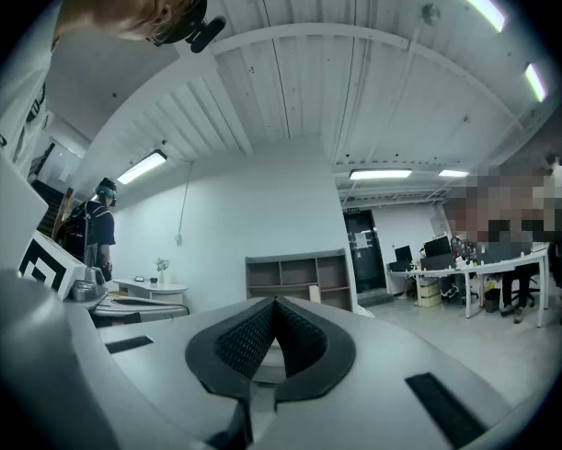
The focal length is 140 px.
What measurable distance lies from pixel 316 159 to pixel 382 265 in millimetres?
3350

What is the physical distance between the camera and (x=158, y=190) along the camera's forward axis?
1822 mm

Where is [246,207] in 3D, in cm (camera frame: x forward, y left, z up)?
(147.1, 37.7, 18.9)

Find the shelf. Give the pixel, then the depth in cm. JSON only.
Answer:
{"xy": [296, 278], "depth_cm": 119.8}

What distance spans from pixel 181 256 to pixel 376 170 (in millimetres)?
2906

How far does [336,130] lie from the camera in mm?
1587

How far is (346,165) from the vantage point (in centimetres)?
225.5

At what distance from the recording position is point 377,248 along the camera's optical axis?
333.8 centimetres

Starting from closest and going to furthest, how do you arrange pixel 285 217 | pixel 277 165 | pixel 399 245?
pixel 285 217
pixel 277 165
pixel 399 245

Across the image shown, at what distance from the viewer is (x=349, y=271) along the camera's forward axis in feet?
3.453

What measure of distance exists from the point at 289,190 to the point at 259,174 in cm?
42.5

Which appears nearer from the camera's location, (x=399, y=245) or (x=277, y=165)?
(x=277, y=165)

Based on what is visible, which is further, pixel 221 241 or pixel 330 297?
pixel 221 241

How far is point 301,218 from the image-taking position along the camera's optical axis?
4.433ft

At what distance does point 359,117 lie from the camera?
1366 mm

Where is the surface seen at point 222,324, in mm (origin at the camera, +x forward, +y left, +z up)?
(64, 33, -55)

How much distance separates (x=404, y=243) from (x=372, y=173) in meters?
2.753

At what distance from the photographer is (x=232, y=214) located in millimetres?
1471
